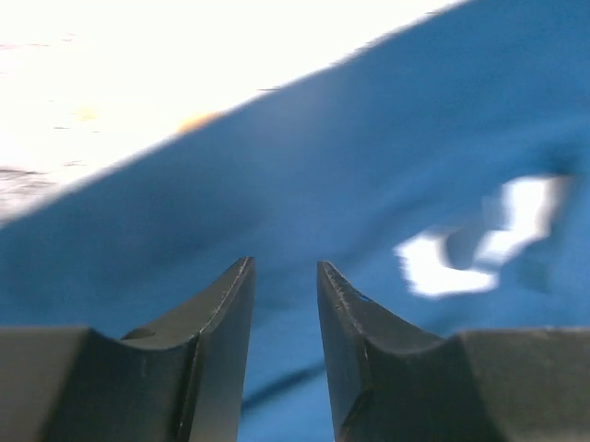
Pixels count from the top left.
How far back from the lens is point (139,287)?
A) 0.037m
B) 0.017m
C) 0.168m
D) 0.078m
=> C
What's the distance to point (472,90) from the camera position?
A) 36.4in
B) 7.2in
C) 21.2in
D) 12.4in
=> B
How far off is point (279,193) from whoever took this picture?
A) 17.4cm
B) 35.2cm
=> A
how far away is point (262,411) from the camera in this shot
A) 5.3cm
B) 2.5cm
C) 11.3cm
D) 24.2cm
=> D
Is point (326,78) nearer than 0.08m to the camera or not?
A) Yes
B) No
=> B
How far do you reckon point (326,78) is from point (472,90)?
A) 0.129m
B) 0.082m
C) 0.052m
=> B
